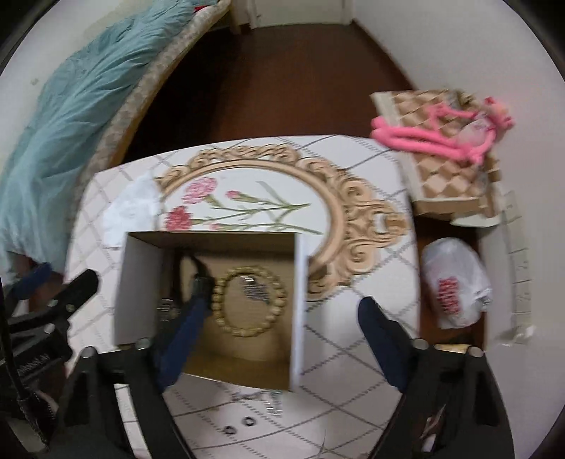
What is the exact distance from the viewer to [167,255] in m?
0.238

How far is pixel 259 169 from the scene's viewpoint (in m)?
0.261

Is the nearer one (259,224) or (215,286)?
(215,286)

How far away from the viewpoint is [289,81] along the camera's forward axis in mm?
928

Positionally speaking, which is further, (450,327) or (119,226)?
(450,327)

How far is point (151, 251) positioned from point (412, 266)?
29.4 cm

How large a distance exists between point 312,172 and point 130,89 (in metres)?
0.603

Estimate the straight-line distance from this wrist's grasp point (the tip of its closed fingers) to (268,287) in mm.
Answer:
90

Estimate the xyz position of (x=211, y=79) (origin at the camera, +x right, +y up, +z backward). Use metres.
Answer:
(-0.425, 0.984, -1.020)

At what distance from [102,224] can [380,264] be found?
0.416 m

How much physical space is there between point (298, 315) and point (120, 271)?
0.173 meters

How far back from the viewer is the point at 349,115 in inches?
32.28

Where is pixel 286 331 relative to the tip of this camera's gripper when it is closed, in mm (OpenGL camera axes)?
(5, -54, -75)

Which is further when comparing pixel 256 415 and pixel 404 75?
pixel 404 75

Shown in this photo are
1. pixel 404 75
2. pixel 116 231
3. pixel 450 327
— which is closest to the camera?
pixel 116 231

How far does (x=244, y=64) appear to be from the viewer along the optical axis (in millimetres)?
1038

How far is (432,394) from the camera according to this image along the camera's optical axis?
0.137 feet

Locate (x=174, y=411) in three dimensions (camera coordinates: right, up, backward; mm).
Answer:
(-134, -216, -187)

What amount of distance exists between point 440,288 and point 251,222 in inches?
21.09

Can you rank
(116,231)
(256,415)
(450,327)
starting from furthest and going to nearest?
(450,327), (116,231), (256,415)

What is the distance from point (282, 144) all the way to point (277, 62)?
3.976ft

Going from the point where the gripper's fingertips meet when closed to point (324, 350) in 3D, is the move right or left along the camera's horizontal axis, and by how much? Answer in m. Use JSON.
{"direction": "right", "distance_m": 0.043}

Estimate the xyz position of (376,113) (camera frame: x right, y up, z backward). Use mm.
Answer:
(445, 588, -814)

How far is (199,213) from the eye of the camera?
0.836ft

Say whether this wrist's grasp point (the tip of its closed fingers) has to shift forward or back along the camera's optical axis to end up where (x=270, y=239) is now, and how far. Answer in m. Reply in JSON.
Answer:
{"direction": "forward", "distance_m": 0.049}

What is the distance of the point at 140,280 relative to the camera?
0.199 metres

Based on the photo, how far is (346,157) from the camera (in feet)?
0.828
